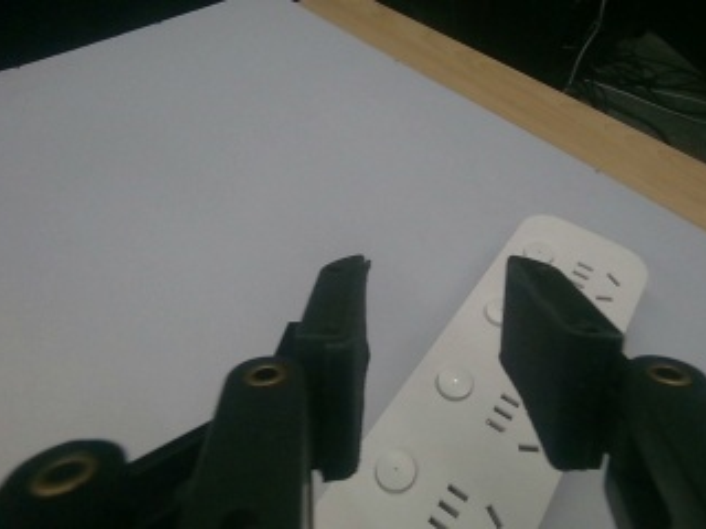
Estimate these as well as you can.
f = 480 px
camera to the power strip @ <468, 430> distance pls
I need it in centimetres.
18.1

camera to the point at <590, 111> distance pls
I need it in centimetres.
40.4

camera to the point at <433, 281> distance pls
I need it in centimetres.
26.7

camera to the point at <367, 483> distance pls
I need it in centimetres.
17.0

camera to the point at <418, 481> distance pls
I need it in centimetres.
17.0

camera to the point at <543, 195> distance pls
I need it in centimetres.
31.0

